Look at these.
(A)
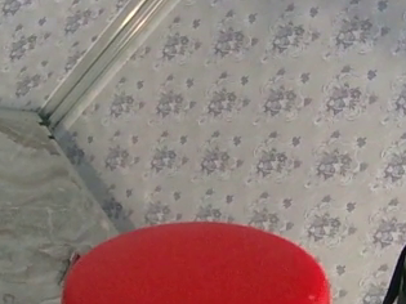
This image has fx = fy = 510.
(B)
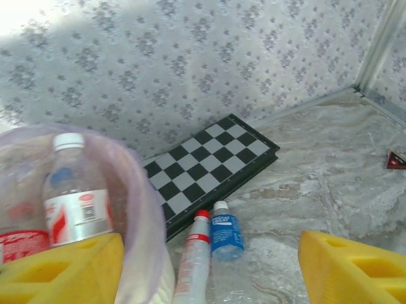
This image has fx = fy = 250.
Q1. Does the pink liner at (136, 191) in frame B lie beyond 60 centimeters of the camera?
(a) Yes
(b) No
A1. b

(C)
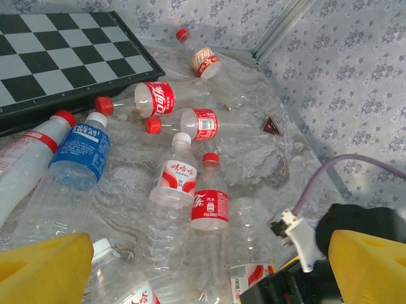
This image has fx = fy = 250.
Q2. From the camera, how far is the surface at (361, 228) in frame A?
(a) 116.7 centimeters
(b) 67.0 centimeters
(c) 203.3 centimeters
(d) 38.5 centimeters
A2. b

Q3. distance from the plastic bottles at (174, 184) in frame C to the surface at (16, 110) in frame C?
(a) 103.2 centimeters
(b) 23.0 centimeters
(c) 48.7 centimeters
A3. b

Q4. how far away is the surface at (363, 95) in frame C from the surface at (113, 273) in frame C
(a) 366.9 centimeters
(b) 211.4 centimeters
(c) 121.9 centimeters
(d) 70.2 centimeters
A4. d

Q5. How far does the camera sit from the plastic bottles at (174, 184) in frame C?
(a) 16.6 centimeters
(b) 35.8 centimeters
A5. b

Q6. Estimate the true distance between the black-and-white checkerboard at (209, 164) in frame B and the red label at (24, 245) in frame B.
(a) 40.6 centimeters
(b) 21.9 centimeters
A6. a

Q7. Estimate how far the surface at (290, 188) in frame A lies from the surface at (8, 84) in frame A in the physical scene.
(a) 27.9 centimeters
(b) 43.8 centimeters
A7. b

